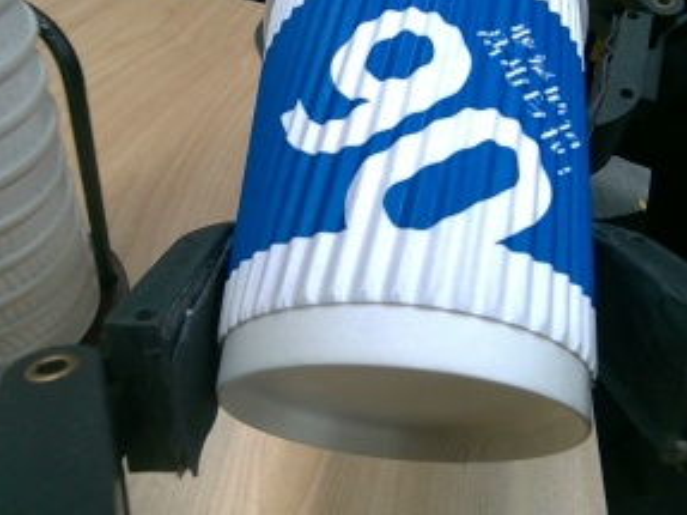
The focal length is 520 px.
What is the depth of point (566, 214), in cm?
6.9
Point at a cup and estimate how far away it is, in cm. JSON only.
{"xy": [405, 331], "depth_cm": 5.8}
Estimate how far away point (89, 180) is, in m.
0.19
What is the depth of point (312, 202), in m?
0.07
